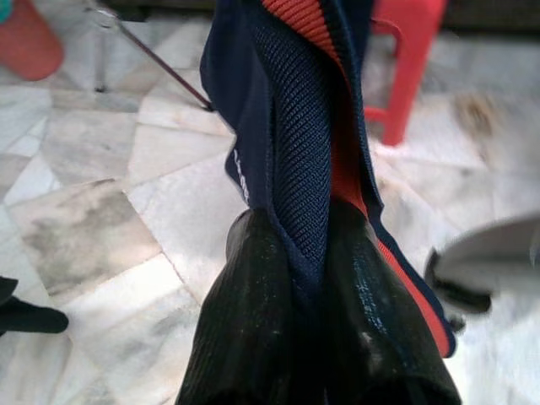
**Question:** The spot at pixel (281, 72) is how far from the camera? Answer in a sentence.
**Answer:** Measured from the camera, the spot at pixel (281, 72) is 67 millimeters away.

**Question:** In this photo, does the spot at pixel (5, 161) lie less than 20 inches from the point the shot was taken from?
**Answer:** No.

